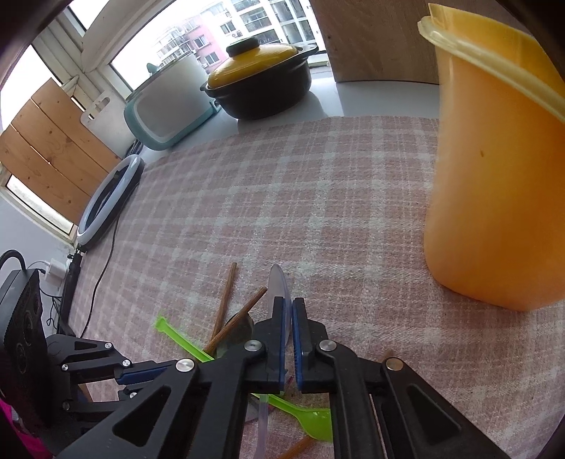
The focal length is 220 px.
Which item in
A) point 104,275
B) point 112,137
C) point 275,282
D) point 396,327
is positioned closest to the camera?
point 396,327

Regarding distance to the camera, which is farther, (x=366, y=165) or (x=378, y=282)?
(x=366, y=165)

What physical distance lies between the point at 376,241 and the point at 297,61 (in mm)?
249

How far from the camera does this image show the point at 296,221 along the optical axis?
17.8 cm

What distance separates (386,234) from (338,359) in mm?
106

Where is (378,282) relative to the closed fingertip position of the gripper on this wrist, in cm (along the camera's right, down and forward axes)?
(6.1, -1.2, 0.5)

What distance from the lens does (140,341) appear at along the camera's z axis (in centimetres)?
18.4

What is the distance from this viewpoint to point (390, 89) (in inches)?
9.00

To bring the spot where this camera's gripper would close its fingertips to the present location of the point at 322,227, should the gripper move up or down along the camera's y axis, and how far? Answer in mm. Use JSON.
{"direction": "up", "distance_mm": 51}

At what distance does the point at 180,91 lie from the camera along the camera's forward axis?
287 millimetres

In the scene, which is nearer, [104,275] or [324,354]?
[324,354]

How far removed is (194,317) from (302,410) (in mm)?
119

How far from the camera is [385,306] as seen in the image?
12.6cm

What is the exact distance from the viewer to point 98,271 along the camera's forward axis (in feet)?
0.936

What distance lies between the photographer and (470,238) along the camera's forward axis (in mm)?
65

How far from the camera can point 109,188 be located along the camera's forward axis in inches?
17.11

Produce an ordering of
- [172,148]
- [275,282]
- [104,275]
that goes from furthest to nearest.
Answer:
1. [172,148]
2. [104,275]
3. [275,282]

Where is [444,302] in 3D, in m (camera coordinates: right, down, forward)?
(0.105, 0.037, 0.111)

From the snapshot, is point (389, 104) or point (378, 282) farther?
point (389, 104)

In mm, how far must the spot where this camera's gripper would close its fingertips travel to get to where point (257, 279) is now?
45

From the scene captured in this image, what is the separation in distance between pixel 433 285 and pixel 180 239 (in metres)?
0.240

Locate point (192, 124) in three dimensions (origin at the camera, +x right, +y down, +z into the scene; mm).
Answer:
(-179, -238, 348)

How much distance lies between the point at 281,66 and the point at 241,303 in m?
0.273

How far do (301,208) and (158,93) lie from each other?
345 mm

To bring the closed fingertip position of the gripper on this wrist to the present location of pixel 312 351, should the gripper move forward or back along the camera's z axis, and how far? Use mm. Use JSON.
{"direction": "back", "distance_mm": 54}

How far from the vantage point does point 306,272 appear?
15.6 cm

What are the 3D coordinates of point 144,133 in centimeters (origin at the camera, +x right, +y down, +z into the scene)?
(-25.3, -20.3, 29.4)
